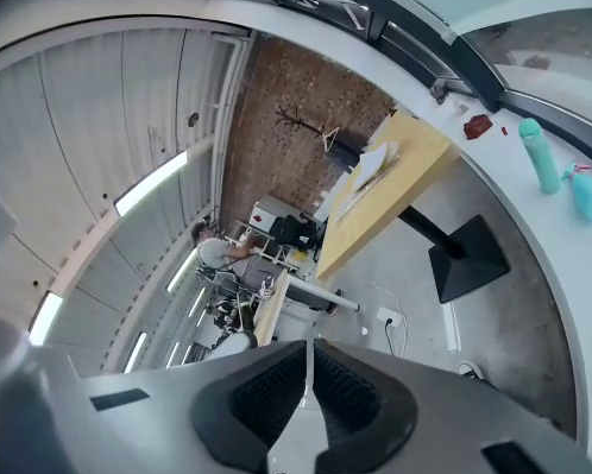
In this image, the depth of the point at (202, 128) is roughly 2.78 metres.
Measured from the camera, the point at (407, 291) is 1.06 metres away.
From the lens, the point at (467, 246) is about 0.73 metres away.
